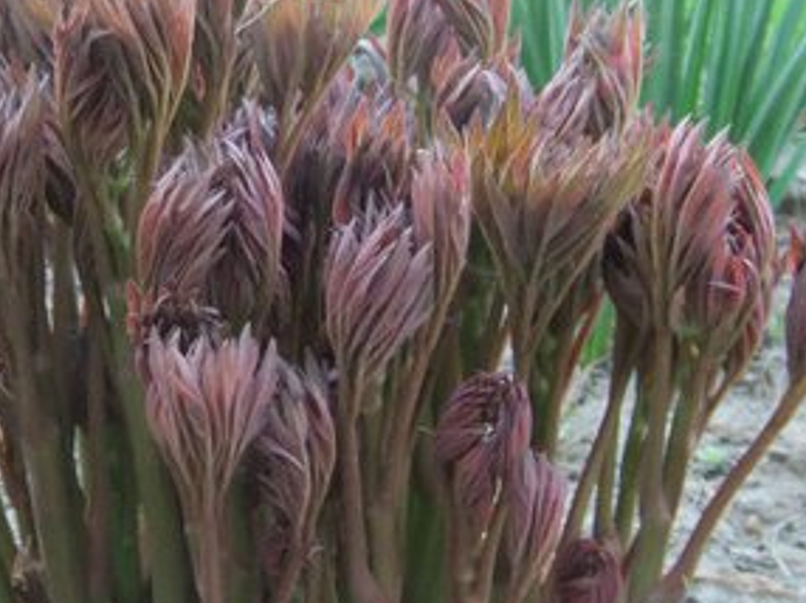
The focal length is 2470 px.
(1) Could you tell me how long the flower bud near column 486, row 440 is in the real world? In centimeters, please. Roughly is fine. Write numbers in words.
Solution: four centimetres
